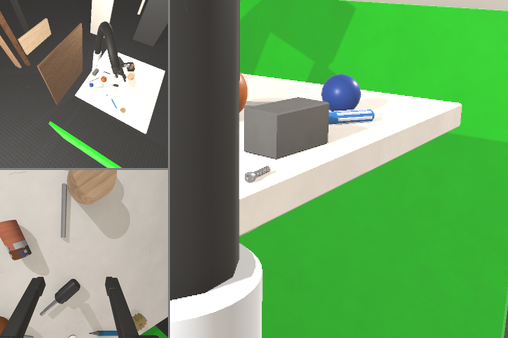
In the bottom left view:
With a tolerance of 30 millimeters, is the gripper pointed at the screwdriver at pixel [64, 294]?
no

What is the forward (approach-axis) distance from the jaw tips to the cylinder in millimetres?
I'd say 69 millimeters.

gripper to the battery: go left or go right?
left

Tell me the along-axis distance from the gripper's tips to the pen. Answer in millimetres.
17 millimeters forward.

